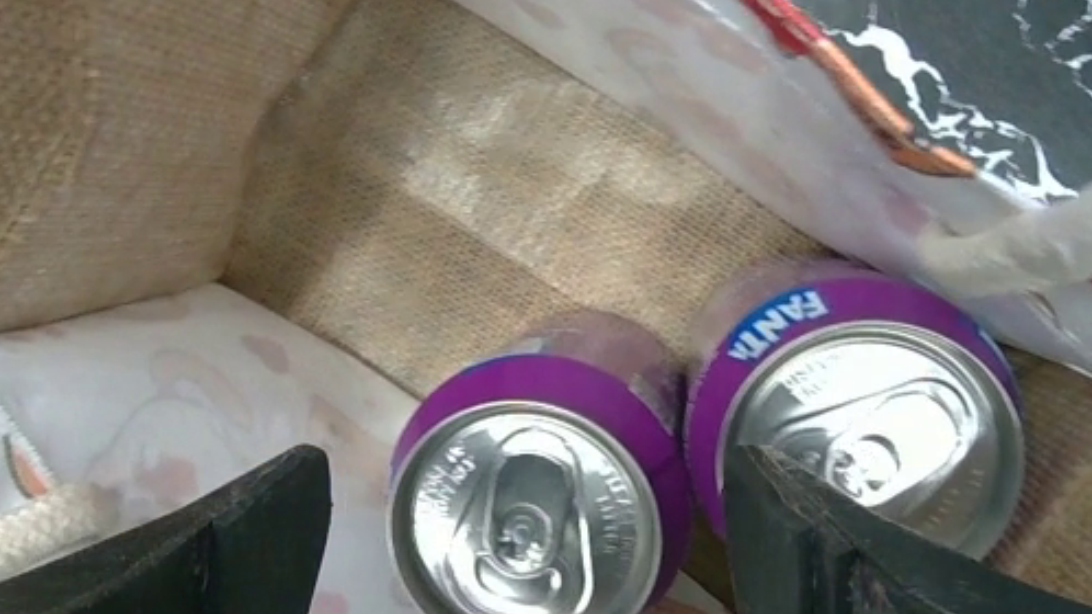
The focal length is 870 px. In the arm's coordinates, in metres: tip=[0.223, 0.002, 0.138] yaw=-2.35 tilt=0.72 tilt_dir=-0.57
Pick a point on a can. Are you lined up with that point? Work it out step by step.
Can: at (525, 555)
Spot straight below the gripper: (539, 446)
Gap right in the image ≈ -0.002 m
Gap up in the image ≈ -0.020 m
Image right, in the arm's axes = (cos(yaw), sin(yaw)) = (cos(-2.35), sin(-2.35)) = (-0.703, -0.711)
Image up, in the arm's axes = (-sin(yaw), cos(yaw)) = (0.711, -0.703)
Move = gap right × image right + gap up × image up = -0.002 × (-0.703, -0.711) + (-0.020) × (0.711, -0.703) = (-0.013, 0.015) m
Target = tip + move = (0.223, 0.002) + (-0.013, 0.015) = (0.210, 0.017) m
Distance to move = √((-0.013)² + 0.015²) = 0.01985 m
Lined up (within 0.02 m)? 0.01985 < 0.02, so yes
